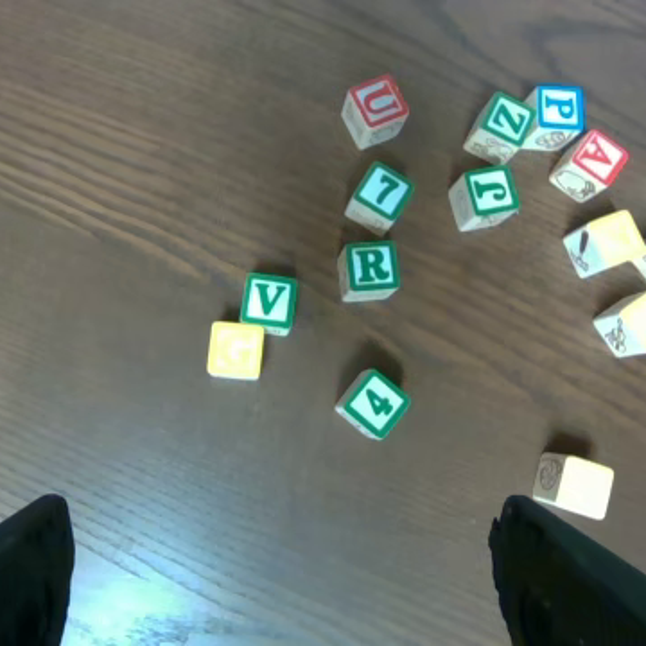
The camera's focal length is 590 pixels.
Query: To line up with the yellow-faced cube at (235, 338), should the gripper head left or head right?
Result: left
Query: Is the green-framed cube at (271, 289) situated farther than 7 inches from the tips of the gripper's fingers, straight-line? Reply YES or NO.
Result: YES.
